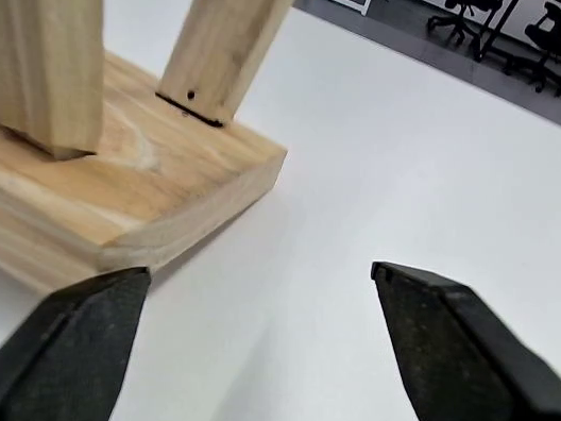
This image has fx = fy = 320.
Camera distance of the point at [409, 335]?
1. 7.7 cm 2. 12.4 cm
1.

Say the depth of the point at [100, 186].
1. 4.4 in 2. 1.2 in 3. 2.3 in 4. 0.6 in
1.

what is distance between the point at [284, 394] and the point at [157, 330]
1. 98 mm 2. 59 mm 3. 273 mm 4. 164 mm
2.

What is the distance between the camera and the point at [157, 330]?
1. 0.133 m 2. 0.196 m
1.

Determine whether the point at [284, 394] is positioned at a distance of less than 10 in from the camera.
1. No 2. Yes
2.

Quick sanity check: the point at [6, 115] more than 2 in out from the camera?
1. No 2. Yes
2.

